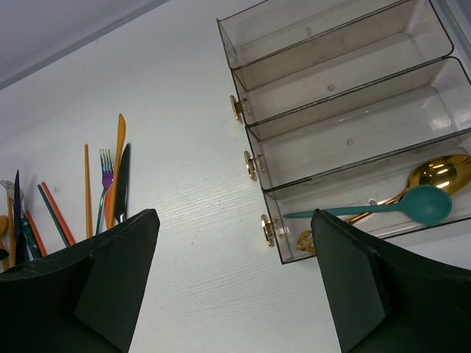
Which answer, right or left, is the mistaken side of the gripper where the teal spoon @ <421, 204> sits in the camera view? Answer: left
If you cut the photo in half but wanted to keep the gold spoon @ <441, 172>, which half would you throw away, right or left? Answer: left
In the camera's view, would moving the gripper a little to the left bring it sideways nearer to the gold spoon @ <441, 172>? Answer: no
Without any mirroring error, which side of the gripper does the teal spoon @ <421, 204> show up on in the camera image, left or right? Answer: right
